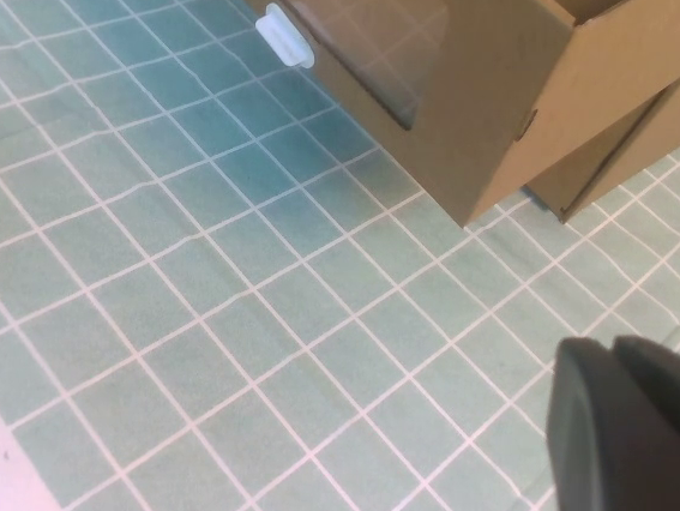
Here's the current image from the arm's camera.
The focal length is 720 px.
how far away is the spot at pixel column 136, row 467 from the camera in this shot Close to 339 millimetres.
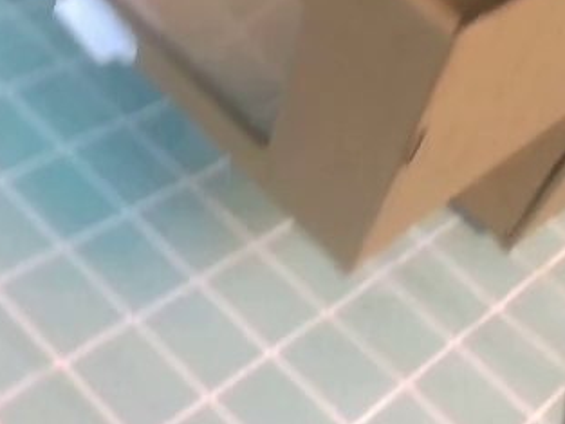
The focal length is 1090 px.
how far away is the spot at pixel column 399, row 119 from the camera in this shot Close to 303 millimetres.
